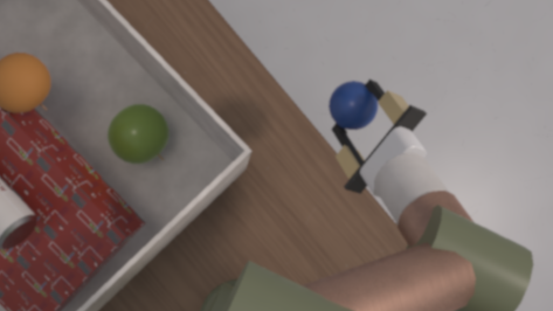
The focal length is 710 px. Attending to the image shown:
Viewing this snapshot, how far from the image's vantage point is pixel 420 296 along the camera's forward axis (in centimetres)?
56.4

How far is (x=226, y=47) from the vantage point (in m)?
0.980

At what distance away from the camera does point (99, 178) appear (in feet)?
2.806

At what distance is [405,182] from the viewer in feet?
2.286

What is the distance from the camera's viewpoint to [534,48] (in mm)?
1886

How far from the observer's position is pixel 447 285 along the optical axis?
1.922 feet

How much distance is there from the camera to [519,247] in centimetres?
63.6

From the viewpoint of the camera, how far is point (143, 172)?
37.44 inches
